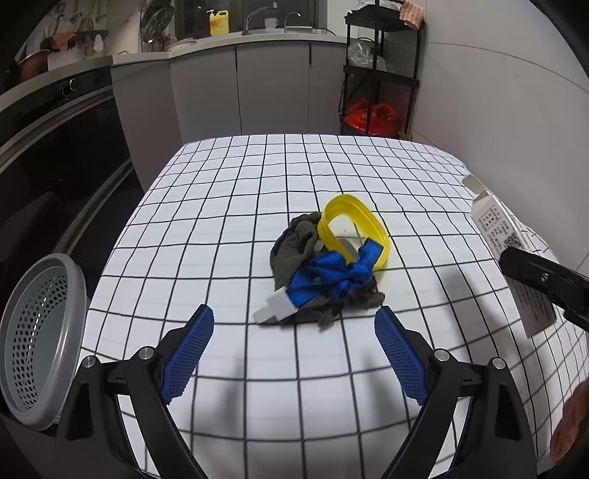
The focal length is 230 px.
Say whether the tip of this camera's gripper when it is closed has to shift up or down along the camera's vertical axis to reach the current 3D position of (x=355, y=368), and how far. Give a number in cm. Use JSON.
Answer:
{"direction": "down", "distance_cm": 5.6}

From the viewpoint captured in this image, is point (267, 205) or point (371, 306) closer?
point (371, 306)

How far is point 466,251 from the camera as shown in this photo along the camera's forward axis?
229 millimetres

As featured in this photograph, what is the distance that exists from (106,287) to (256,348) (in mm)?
191

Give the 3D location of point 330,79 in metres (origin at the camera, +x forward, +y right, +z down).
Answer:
(0.895, 0.179, -0.836)

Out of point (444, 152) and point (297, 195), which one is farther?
point (444, 152)

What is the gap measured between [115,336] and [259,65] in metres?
1.175

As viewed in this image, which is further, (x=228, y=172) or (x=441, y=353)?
(x=228, y=172)

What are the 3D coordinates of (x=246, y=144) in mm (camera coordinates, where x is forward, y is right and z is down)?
(434, -102, -215)

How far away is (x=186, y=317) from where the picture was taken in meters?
0.176

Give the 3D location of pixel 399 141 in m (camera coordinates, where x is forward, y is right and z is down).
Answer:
(0.467, 0.256, -0.257)

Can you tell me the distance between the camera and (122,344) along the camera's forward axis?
148 millimetres

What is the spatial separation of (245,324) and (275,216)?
140 mm

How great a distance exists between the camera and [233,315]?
0.590ft

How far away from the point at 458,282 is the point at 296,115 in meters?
1.121

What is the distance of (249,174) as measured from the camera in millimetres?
347

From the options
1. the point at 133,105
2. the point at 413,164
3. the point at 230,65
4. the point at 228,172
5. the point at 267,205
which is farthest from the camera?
the point at 230,65

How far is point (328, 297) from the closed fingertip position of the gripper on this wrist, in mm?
39

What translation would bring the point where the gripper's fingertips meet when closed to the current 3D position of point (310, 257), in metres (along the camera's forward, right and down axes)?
(0.041, 0.013, -0.027)

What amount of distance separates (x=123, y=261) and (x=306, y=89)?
111.2 centimetres

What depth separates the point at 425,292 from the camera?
19.2cm

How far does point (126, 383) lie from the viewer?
1.91 inches

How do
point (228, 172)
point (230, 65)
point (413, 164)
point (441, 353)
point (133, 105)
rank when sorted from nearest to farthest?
point (441, 353), point (228, 172), point (413, 164), point (133, 105), point (230, 65)

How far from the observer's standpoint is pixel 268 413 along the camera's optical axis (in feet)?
0.408

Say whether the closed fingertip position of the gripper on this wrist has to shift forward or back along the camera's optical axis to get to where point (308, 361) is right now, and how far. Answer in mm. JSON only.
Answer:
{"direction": "forward", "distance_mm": 22}

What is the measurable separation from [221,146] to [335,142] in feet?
0.805

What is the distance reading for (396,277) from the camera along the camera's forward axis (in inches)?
8.09
